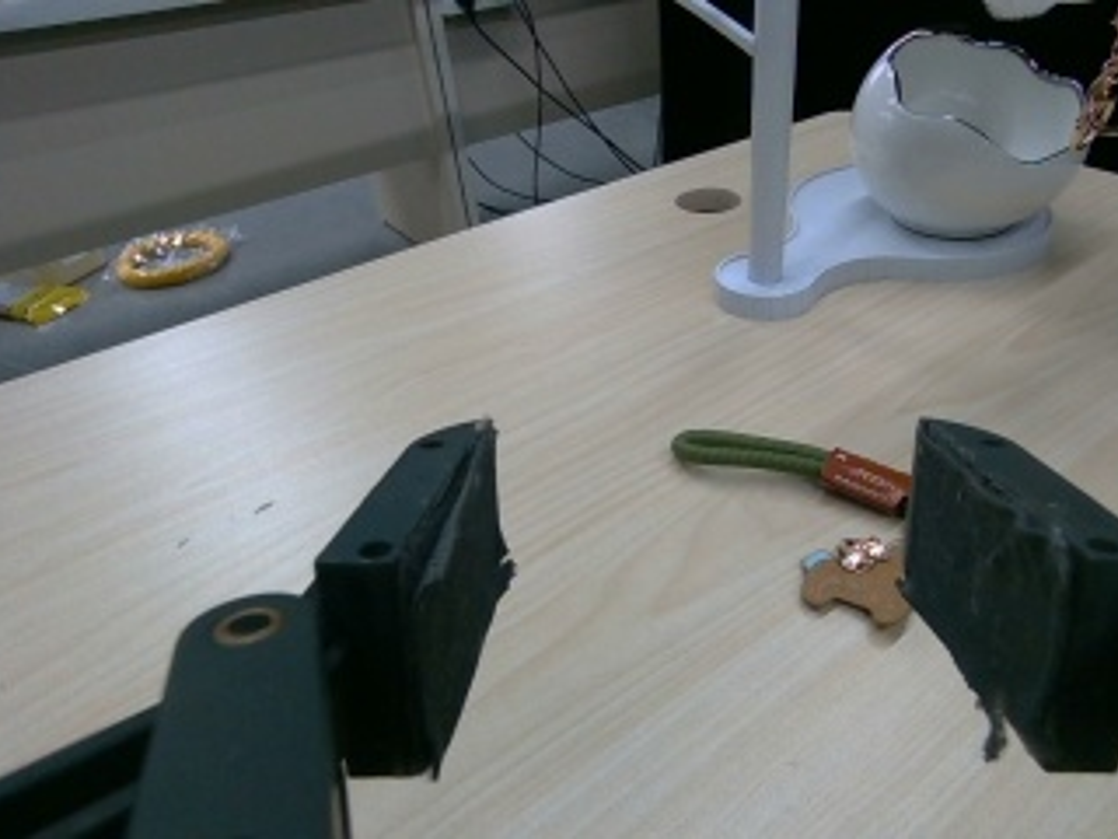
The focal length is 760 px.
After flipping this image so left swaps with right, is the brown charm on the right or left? left
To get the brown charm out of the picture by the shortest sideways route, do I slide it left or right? right
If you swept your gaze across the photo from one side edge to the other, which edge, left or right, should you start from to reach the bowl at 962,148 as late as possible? left
